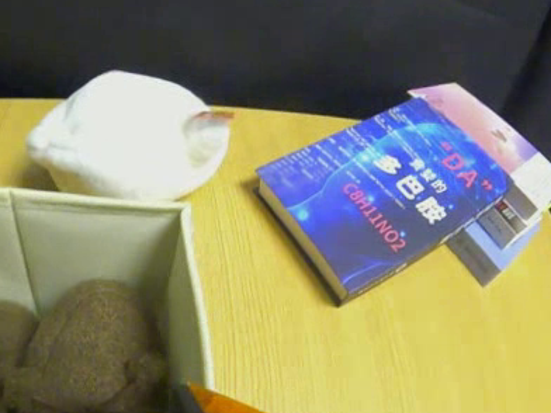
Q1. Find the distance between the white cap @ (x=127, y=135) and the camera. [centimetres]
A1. 35.2 centimetres

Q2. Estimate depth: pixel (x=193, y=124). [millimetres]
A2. 374 millimetres

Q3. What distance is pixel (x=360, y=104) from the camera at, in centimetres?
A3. 78.4 centimetres

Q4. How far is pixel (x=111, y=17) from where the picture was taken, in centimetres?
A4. 51.4 centimetres

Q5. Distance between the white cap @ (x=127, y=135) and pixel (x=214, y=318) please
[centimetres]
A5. 18.9 centimetres

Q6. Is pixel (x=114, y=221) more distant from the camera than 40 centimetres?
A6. No

